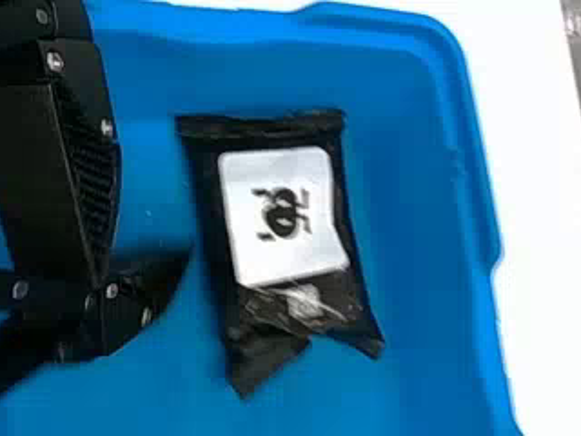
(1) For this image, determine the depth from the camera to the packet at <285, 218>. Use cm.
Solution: 20.3 centimetres.
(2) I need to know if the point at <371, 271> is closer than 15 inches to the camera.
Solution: Yes.
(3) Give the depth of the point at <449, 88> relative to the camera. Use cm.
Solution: 18.4 centimetres.
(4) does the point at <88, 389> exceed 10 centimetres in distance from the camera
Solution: Yes.
